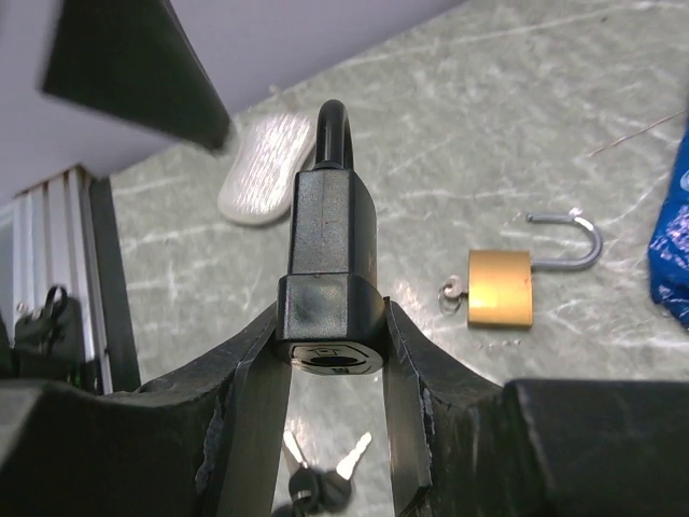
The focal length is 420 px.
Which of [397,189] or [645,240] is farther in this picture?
[397,189]

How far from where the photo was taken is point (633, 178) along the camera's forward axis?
0.39m

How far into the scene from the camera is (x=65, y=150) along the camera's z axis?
20.92 inches

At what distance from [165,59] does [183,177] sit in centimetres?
38.7

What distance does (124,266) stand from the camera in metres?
0.47

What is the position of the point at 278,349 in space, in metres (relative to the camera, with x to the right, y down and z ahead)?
(-0.019, 0.024, 0.109)

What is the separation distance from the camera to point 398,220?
418 mm

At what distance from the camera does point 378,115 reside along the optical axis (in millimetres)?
487

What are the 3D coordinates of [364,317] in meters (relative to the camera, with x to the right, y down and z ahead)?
(0.003, 0.014, 0.099)

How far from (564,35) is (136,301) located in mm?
562

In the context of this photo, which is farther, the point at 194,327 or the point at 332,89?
the point at 332,89

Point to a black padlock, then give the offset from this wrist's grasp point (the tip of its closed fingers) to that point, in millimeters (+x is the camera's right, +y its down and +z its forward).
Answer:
[328, 254], offset (0, -19, -46)

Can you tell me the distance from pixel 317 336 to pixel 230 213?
1.259ft

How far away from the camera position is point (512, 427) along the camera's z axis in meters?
0.03

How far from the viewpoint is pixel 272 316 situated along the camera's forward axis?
0.12 meters

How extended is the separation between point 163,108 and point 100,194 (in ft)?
1.51

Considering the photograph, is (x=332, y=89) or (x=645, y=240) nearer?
(x=645, y=240)

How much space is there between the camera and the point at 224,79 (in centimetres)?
53.2
